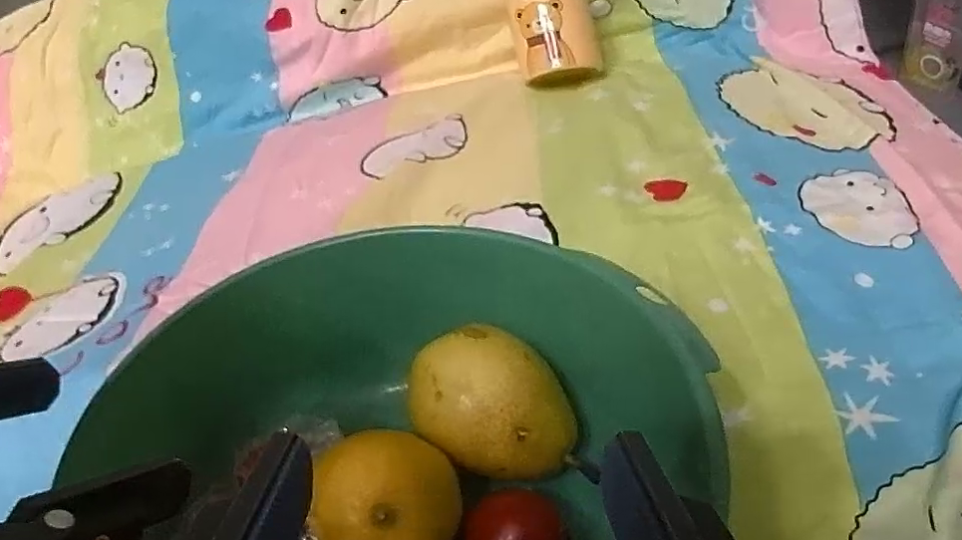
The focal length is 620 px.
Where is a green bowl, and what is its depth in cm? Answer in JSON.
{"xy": [323, 328], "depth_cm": 25.0}
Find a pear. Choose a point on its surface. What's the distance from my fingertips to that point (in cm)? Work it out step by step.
Where the fingertips would meet: at (465, 453), depth ≈ 12.9 cm
Pear: at (489, 401), depth ≈ 20.6 cm
Forward = object depth - fingertip depth = 20.6 - 12.9 = 7.7 cm
Right of the fingertips ≈ 0.9 cm
Down from the fingertips ≈ 0.3 cm
Total distance = √(forward² + right² + down²) = √(7.7² + 0.9² + 0.3²) = 7.8 cm
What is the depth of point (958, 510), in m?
0.163
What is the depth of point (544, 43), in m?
0.463
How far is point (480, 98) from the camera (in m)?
0.490
